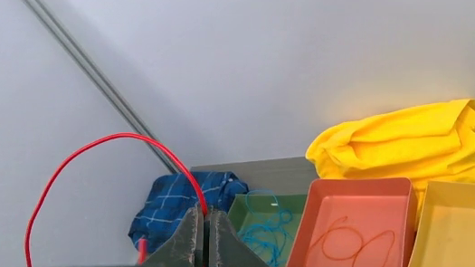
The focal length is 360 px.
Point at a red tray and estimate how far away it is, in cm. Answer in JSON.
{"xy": [357, 223], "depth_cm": 65.9}
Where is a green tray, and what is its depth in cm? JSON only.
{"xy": [263, 206], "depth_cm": 80.0}
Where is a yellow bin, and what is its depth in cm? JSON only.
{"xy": [459, 250], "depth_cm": 54.4}
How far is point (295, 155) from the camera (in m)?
0.895
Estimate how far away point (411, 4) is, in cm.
52.9
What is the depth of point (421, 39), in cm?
56.1
